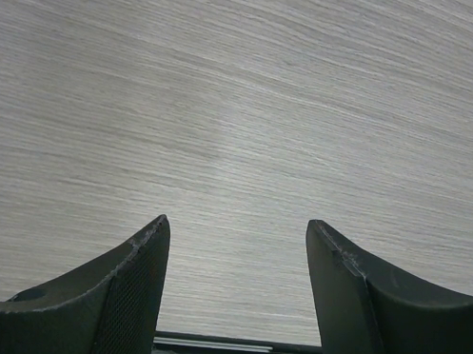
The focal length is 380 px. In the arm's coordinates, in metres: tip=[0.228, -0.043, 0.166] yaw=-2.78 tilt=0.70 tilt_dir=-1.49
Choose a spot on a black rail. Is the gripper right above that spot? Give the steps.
Black rail: pixel (229, 353)
Spot straight below the gripper: (197, 162)
Error right in the picture: about 0.027 m
Error up in the picture: about -0.181 m
Picture right, in the arm's axes = (cos(yaw), sin(yaw)) = (cos(-2.78), sin(-2.78)) = (-0.935, -0.354)
Picture up, in the arm's axes = (-sin(yaw), cos(yaw)) = (0.354, -0.935)
Move = error right * picture right + error up * picture up = 0.027 * (-0.935, -0.354) + (-0.181) * (0.354, -0.935) = (-0.089, 0.160) m
New position = tip + move = (0.228, -0.043) + (-0.089, 0.160) = (0.139, 0.117) m
Distance to move = sqrt((-0.089)^2 + 0.160^2) = 0.183 m
Lined up (within 0.02 m)? 0.183 >= 0.02, so no
